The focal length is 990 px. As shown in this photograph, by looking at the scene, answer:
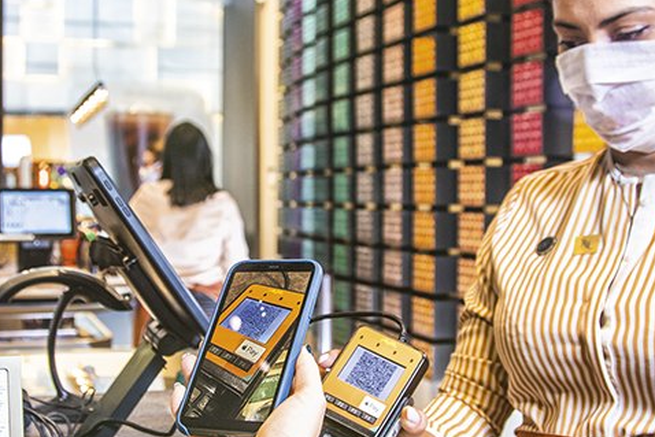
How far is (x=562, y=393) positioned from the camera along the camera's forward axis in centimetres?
143

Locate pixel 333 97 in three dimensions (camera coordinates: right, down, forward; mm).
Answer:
(36, -788, 6535)

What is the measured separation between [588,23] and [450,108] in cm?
352

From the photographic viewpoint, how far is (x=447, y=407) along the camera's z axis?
1.54 metres

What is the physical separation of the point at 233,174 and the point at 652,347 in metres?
7.47

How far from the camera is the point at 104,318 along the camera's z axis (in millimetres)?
6354

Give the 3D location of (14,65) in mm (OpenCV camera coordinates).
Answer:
(-2694, -1319, 8442)

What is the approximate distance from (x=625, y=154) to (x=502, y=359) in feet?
1.22

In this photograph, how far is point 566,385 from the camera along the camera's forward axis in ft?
4.65

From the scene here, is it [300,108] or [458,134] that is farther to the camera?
[300,108]

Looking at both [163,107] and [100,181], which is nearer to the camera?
[100,181]

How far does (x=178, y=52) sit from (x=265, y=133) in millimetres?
1245

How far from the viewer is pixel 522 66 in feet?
14.3

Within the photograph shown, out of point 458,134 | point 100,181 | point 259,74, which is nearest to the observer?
point 100,181

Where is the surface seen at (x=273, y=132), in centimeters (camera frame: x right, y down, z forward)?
(-46, -72, 829)

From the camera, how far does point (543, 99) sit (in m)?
4.19

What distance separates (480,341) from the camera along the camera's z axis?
1.61 metres

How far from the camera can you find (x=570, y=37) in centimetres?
157

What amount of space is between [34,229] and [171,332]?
15.8 feet

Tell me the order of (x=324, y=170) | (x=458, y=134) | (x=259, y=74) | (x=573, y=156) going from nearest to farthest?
(x=573, y=156) < (x=458, y=134) < (x=324, y=170) < (x=259, y=74)

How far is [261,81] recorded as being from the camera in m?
8.38

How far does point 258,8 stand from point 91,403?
699 centimetres

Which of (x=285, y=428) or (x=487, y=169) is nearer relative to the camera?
(x=285, y=428)
